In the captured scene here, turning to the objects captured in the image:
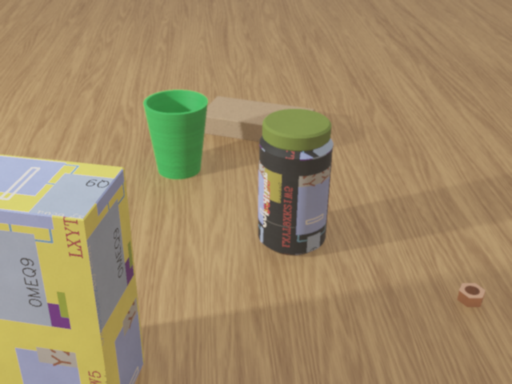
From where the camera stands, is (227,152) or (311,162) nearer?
(311,162)

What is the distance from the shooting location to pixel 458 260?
1.966ft

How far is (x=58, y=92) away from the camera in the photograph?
0.940m

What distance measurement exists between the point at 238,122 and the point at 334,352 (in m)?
0.379

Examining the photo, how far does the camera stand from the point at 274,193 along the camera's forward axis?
0.569 metres

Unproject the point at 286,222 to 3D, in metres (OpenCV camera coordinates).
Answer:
(0.027, 0.027, 0.578)

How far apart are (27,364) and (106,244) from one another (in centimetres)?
10.3

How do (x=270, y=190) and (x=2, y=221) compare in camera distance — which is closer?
(x=2, y=221)

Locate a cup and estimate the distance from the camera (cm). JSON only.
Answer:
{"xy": [177, 131], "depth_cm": 68.5}

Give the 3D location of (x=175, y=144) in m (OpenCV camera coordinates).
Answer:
(-0.086, -0.051, 0.695)

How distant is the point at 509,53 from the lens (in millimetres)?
1116

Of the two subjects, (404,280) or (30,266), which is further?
(404,280)

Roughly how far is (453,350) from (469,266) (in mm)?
115

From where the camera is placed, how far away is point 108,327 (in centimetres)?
40.3

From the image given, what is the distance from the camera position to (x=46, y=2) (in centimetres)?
137.2

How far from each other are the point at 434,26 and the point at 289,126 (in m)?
0.805

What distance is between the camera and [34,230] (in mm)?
360

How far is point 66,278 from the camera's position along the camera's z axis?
373 mm

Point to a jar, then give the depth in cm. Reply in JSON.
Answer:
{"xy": [294, 181], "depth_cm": 55.6}
